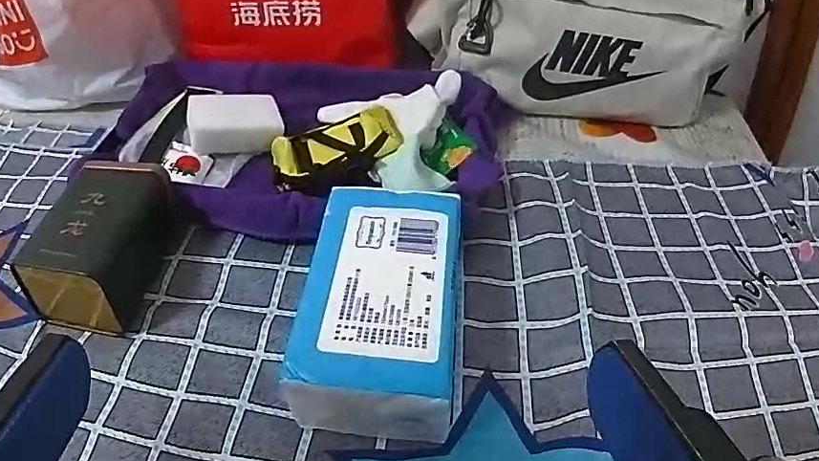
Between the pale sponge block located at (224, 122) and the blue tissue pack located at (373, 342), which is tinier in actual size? pale sponge block
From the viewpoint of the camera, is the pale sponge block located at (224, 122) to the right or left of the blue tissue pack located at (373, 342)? left
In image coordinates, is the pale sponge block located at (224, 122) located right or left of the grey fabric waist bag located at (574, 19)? left
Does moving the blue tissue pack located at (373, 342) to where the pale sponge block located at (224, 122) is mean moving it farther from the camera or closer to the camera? farther
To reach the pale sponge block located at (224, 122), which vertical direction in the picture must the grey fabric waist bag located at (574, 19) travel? down
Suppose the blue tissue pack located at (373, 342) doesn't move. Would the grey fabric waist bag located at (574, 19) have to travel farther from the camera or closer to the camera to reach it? closer
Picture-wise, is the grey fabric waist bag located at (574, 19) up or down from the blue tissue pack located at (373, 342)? up
